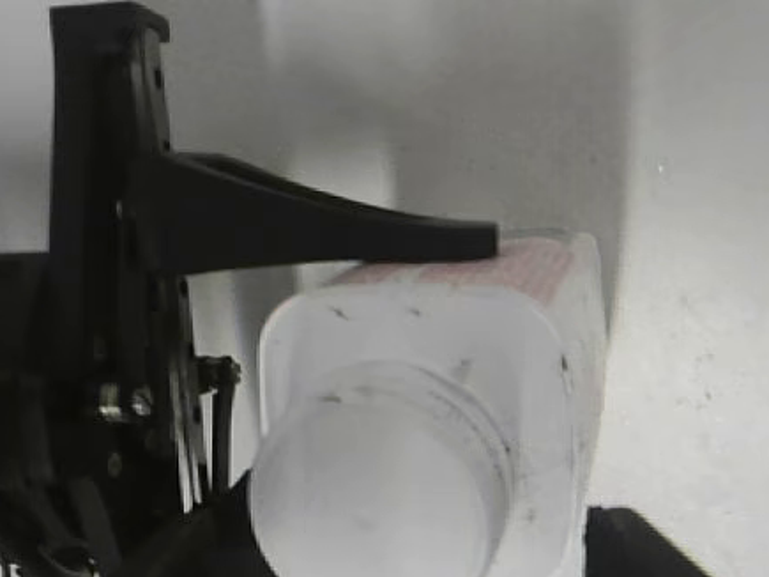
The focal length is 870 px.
vertical offset of the cap located at column 372, row 515 from the tool axis in the tool frame? I need it in meters.
Answer: 0.008 metres up
Estimate depth: the cap located at column 372, row 515.
[A] 0.119 metres
[B] 0.182 metres
Answer: A
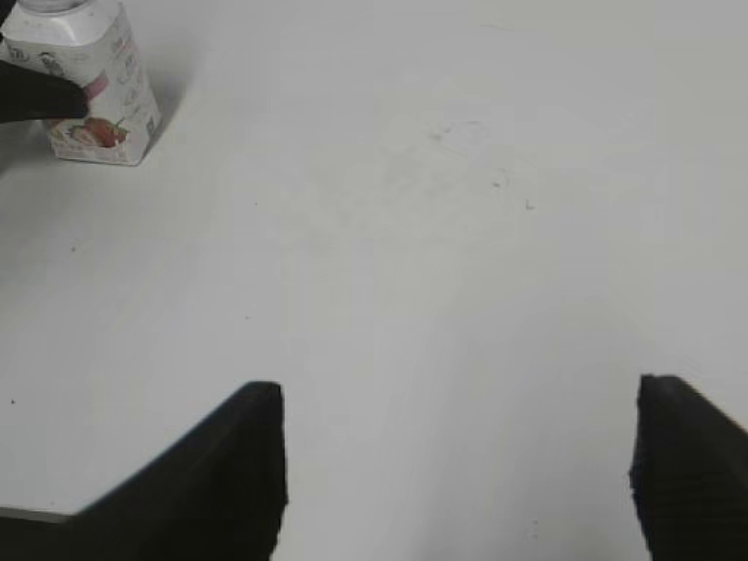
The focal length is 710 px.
vertical offset of the bottle located at column 101, row 81 from the tool axis in the tool frame? I need it in meters.
Answer: 0.004 metres up
Estimate depth: the bottle located at column 101, row 81.
[A] 0.720 metres
[B] 0.430 metres
[C] 0.257 metres
Answer: B
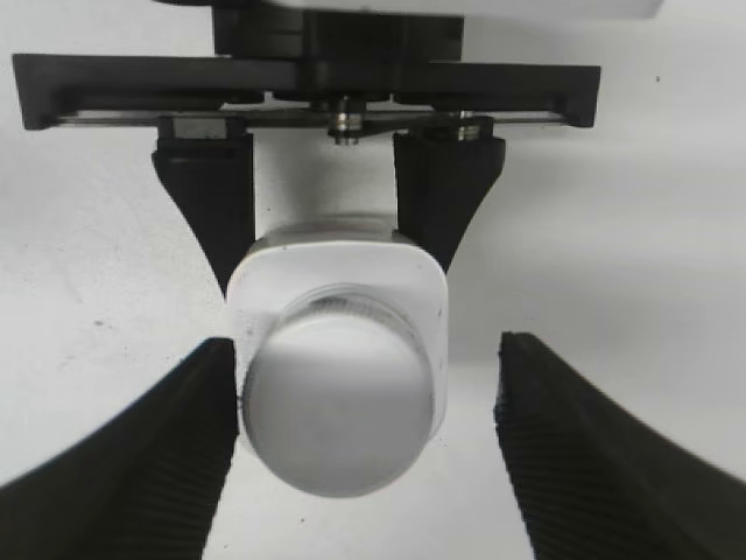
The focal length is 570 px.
Estimate depth: the cap located at column 338, row 404.
[A] 0.112 metres
[B] 0.051 metres
[C] 0.543 metres
[D] 0.247 metres
Answer: A
